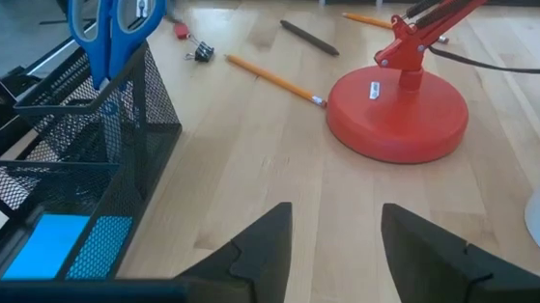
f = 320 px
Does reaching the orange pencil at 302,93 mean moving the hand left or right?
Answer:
Left.
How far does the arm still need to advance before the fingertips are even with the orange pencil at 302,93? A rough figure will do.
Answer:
11 inches.
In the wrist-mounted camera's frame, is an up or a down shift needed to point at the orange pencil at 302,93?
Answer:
Up.
